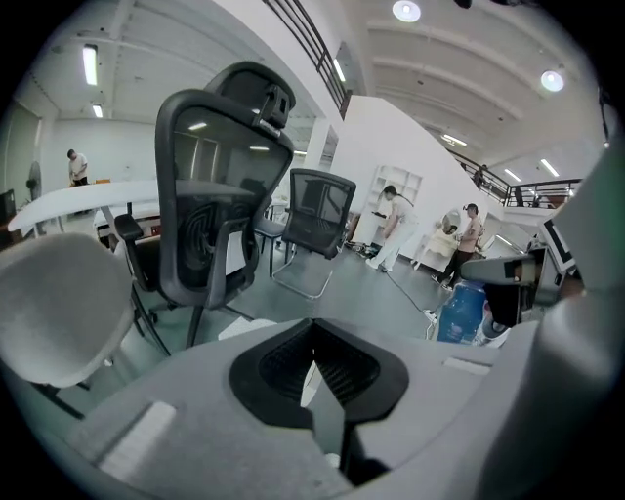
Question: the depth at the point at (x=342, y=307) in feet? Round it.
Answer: 4 feet

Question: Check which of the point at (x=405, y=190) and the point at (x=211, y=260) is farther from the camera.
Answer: the point at (x=405, y=190)

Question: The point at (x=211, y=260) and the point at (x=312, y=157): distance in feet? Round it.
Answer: 9 feet

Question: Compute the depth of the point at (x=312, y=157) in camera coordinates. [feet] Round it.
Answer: 9 feet

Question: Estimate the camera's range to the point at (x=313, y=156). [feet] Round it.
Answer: 9 feet

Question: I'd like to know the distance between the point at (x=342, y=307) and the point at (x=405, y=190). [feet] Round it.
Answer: 10 feet

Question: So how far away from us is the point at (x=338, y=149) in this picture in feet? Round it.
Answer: 11 feet

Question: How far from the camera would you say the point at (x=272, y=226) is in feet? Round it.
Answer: 5 feet

